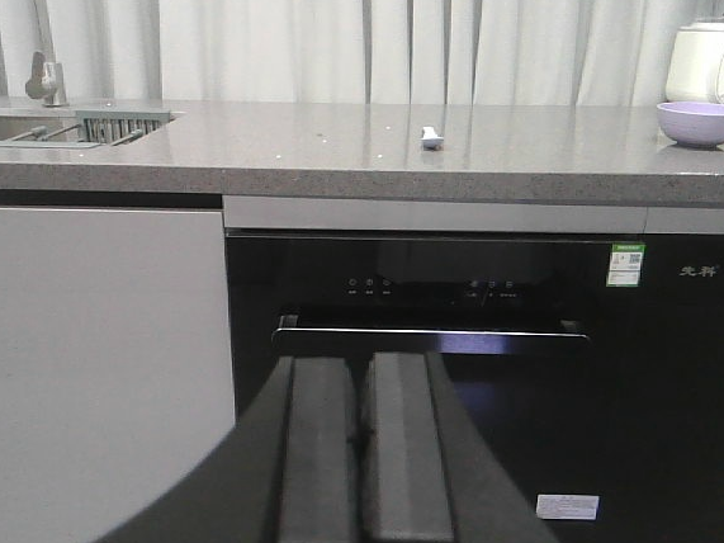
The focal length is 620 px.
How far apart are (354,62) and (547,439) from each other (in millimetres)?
901

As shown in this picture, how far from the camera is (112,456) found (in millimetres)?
1044

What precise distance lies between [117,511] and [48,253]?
0.469 m

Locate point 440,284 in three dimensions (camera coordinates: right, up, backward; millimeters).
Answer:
(114, -20, -916)

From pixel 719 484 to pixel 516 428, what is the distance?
1.145ft

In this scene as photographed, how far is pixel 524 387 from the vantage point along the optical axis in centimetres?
97.8

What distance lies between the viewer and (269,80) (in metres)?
1.453

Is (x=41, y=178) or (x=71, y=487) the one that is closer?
(x=41, y=178)

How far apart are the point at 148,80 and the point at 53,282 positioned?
0.732 metres

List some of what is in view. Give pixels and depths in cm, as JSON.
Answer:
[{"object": "black dishwasher", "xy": [430, 341], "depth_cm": 90.9}, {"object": "metal tap", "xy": [46, 80], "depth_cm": 127.1}]

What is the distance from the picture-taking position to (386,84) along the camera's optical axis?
143.3cm

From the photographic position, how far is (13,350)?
38.22 inches

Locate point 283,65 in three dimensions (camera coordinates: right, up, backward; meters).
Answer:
(-0.183, 0.479, -1.440)

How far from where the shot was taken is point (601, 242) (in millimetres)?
885

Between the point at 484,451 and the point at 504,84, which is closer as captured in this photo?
the point at 484,451

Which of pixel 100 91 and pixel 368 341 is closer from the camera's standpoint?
pixel 368 341

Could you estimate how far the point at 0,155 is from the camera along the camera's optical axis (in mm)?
923

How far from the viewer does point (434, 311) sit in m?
0.934
